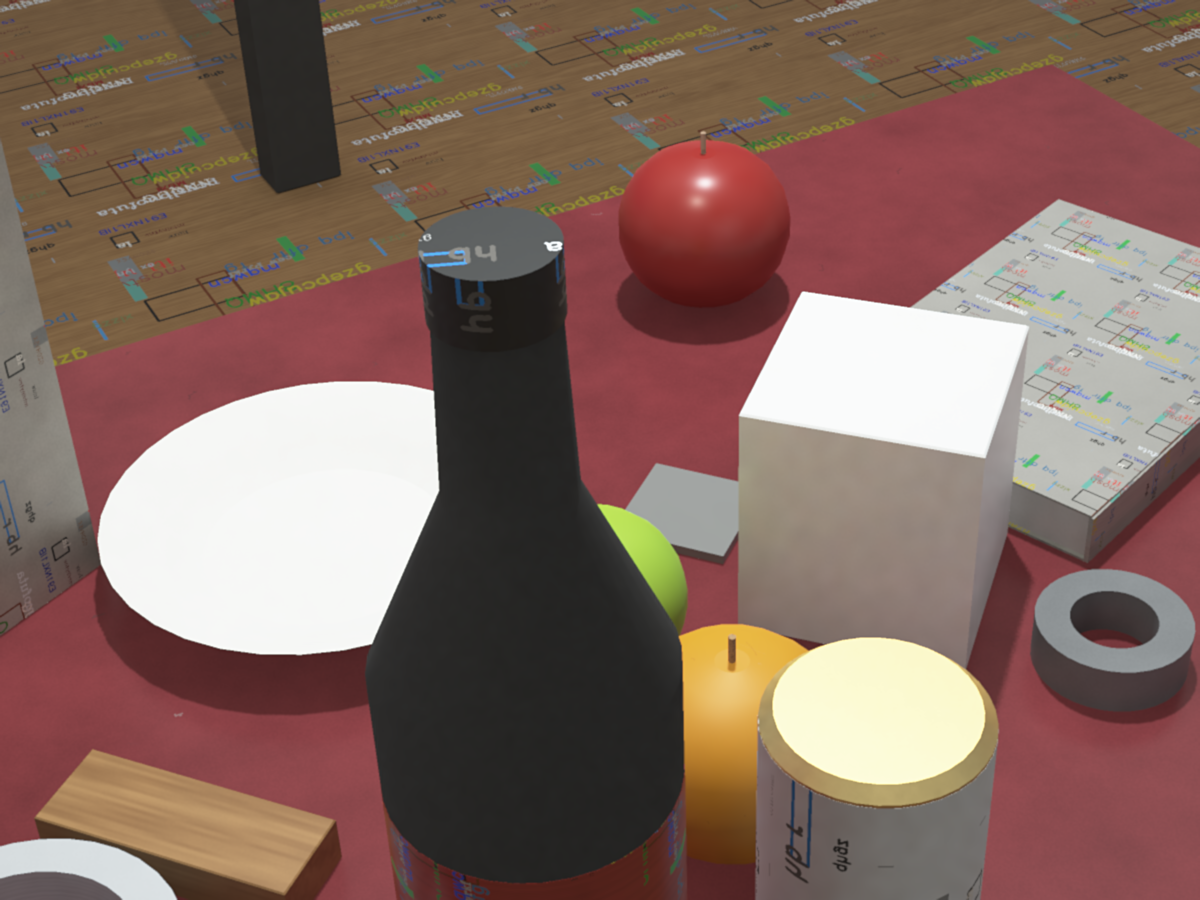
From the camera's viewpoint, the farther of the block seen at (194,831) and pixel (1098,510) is pixel (1098,510).
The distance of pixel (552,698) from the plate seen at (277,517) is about 0.400 meters.
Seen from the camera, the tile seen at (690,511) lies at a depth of 0.819 meters.
